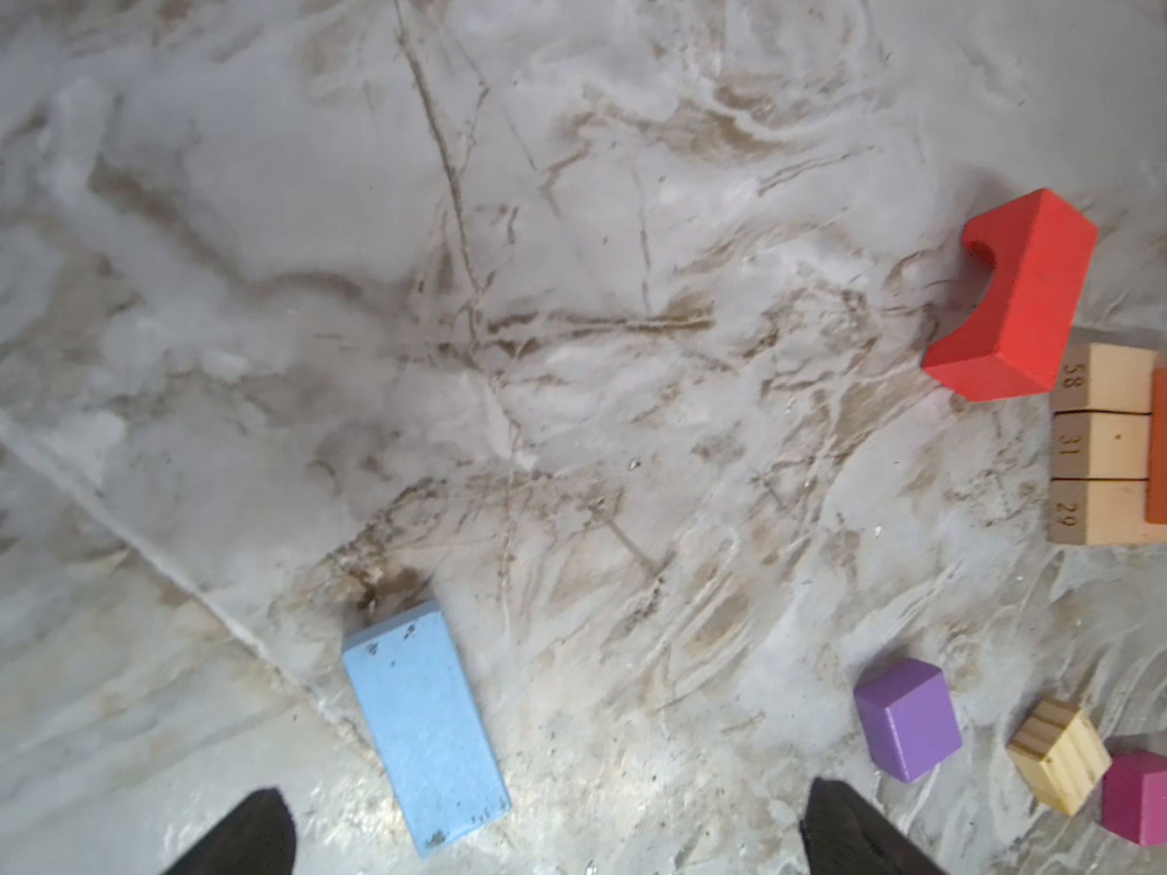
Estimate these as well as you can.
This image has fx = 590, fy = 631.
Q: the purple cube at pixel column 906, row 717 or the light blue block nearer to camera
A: The light blue block.
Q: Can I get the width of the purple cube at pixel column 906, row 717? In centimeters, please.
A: Around 3.4 centimetres.
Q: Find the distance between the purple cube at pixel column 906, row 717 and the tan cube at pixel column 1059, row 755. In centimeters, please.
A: Around 8.2 centimetres.
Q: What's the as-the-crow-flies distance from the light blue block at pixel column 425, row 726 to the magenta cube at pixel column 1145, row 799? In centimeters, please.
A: Around 30.6 centimetres.
